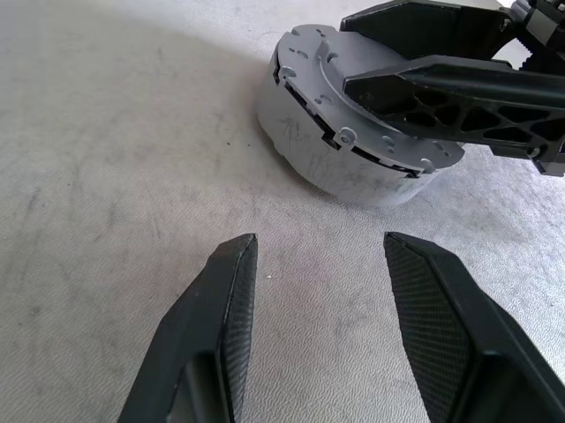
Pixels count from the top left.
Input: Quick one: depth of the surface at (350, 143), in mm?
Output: 124mm
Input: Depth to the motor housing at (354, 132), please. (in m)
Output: 0.124m
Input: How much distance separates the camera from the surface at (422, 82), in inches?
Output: 4.3in
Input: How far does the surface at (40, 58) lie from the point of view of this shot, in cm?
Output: 13.1cm
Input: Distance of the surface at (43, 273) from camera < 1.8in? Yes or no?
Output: no
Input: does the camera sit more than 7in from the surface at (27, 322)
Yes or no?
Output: no
